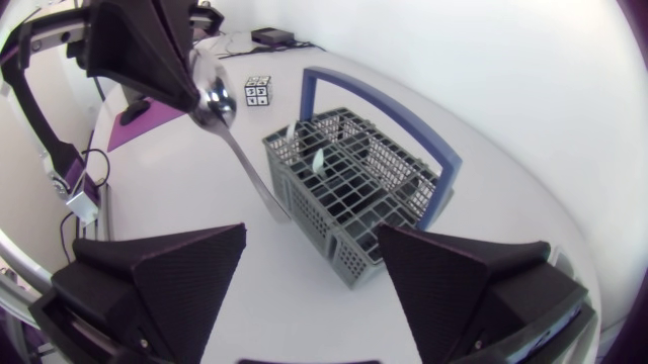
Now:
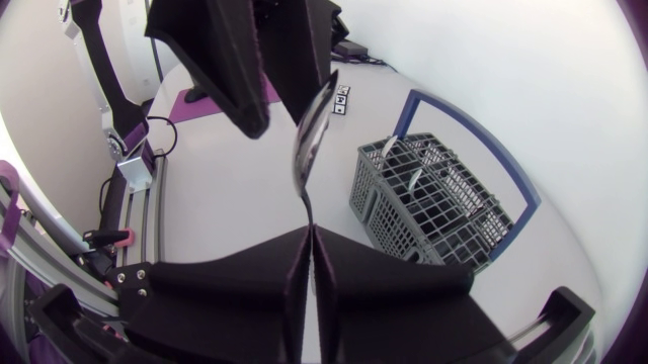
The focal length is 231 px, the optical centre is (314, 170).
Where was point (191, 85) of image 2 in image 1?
[125, 107]
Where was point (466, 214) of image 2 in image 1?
[385, 186]
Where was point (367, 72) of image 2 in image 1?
[294, 57]
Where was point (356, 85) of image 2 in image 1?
[282, 72]
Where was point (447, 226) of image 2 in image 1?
[360, 204]
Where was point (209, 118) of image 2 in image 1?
[142, 137]
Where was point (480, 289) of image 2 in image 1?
hidden
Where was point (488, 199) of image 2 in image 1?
[414, 164]
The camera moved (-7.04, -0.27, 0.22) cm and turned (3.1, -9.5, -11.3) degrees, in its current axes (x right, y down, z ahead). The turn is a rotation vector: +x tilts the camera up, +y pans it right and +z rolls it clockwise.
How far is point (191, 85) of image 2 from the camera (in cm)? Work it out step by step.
In image 1: (125, 107)
Lens distortion: too large to triangulate
Estimated depth ≈ 76.1 cm
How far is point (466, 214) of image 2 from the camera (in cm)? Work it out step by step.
In image 1: (385, 186)
Lens distortion: too large to triangulate
Estimated depth ≈ 23.2 cm
